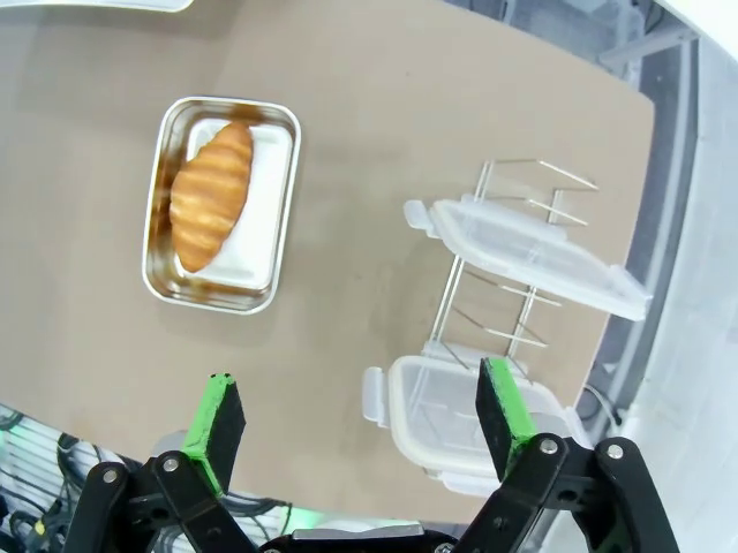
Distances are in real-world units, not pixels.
Kindly provide the distance between the spot at column 615, row 368 and the spot at column 164, row 357.
Answer:
63.3 in
How much distance separates the camera from the spot at column 399, row 413?
Answer:
13.3 in
If I'm looking through this camera, how far away is the spot at column 87, row 362?
Answer:
16.0 in
